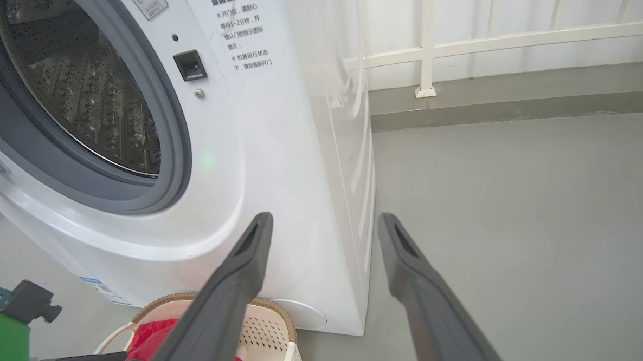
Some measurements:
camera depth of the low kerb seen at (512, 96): 99.0 cm
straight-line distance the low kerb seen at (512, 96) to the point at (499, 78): 20.7 cm
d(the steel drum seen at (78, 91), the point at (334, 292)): 69.3 cm
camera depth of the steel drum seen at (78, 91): 57.0 cm
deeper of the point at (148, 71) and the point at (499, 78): the point at (499, 78)
